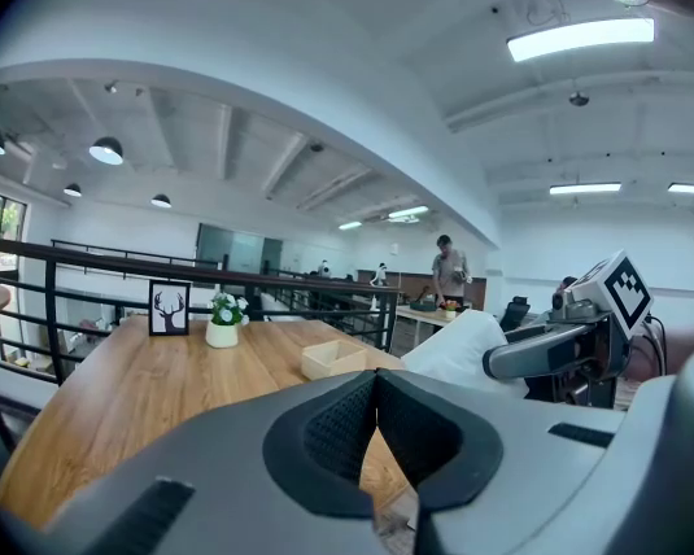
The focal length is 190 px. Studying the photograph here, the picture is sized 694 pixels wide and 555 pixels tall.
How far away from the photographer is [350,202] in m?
5.743

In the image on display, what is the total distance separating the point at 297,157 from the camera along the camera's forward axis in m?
3.998

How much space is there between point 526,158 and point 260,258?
7.192 meters

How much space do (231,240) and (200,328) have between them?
5800 millimetres

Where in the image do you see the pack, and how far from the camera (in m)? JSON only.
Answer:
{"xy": [462, 349], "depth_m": 0.142}

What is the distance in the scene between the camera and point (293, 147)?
3.530 metres

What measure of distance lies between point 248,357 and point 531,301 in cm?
497.3

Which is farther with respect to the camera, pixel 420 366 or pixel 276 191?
pixel 276 191

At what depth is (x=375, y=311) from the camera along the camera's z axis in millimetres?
1743

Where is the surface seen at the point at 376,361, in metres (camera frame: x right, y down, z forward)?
(0.111, 0.326, 0.725)

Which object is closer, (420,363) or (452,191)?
(420,363)

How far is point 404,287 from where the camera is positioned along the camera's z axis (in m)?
5.568

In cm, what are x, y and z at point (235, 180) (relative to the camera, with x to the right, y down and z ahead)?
(-341.6, -285.2, 523.5)

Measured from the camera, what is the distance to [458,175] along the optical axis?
2.462m

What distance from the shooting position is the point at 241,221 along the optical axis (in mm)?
5529

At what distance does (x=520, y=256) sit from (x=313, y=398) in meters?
5.101

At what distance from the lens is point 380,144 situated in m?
1.588

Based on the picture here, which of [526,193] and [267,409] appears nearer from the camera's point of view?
[267,409]
